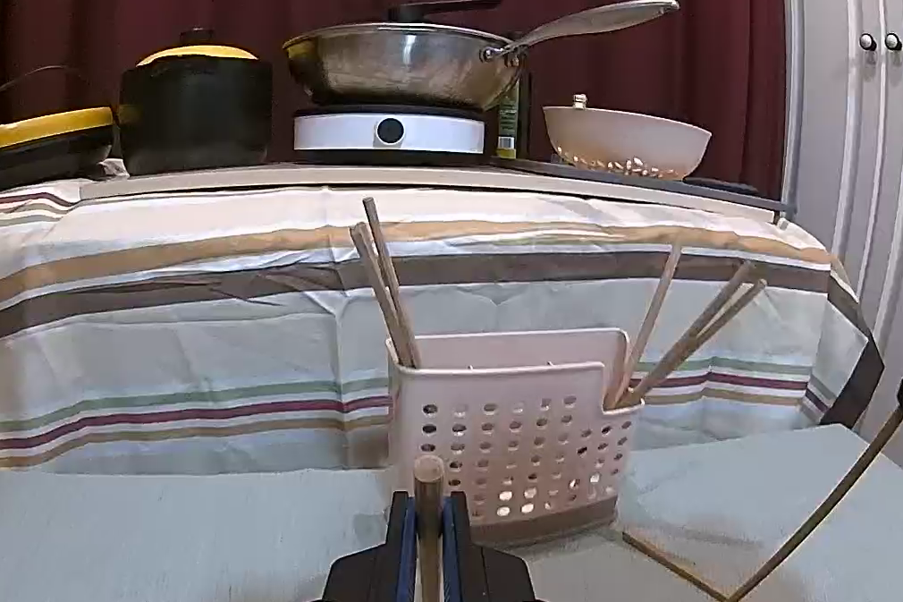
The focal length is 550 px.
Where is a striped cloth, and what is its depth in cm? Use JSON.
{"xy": [49, 326], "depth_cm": 48.2}
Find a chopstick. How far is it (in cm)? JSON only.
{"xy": [654, 307], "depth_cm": 41.9}
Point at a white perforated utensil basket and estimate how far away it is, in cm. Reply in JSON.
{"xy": [516, 419], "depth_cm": 35.9}
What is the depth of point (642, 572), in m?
0.371
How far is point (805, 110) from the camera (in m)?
0.918
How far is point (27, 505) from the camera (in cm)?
38.7
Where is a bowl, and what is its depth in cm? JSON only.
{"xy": [590, 137], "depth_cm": 62.1}
